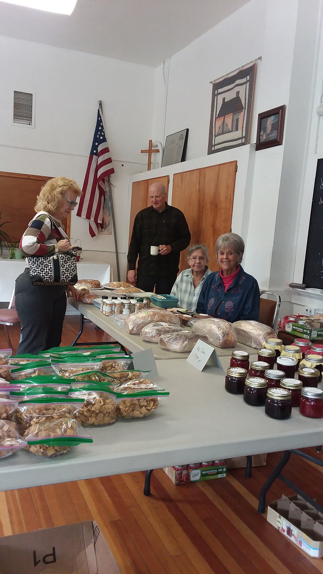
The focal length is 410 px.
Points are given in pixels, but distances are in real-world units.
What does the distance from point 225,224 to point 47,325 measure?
225 cm

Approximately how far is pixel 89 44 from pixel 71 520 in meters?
5.70

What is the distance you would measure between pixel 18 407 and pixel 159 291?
3581 mm

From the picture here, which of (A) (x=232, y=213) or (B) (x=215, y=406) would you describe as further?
(A) (x=232, y=213)

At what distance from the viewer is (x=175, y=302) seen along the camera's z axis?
2664 millimetres

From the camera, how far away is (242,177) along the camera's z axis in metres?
3.81

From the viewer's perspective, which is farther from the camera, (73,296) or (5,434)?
(73,296)

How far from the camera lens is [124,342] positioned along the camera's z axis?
1.97 metres

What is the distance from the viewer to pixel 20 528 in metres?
1.71

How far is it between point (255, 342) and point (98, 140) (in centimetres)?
482

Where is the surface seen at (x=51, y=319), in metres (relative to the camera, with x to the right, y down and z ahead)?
(-0.67, 0.20, 2.52)

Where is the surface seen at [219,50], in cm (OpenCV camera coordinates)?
(65, -263, 462)

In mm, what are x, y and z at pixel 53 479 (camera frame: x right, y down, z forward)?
(-207, 369, 796)

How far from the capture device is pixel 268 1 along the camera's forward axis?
3.68m

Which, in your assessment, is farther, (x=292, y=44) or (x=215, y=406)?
(x=292, y=44)

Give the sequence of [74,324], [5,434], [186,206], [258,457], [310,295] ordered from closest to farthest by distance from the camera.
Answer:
1. [5,434]
2. [258,457]
3. [310,295]
4. [186,206]
5. [74,324]

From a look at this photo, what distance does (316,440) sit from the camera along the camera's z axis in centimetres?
105

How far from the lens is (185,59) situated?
536 centimetres

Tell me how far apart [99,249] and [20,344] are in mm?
3941

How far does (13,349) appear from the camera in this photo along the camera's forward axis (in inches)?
165

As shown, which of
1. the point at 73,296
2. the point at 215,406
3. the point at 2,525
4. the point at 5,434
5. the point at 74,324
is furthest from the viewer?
the point at 74,324

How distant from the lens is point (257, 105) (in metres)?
3.90

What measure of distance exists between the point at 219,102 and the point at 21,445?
4.54 meters
